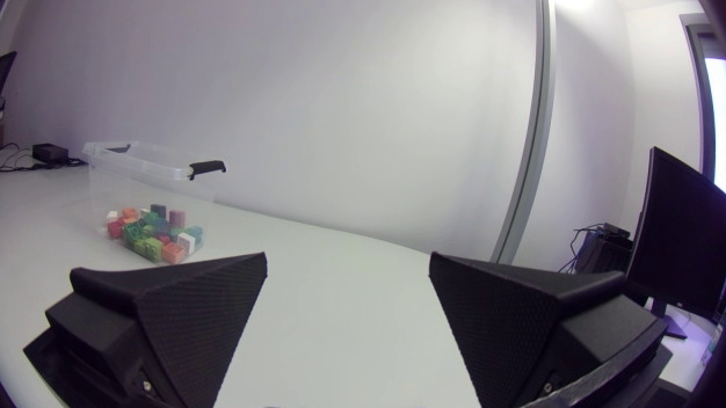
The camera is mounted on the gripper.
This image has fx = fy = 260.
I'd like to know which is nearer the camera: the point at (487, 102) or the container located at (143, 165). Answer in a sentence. The container located at (143, 165) is nearer the lens.
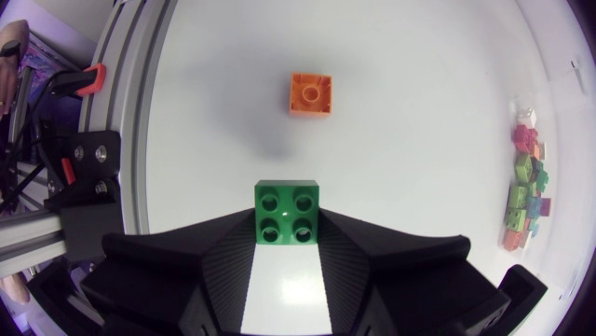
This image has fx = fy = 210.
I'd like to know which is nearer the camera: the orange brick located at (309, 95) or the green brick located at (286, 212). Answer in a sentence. The green brick is nearer the lens.
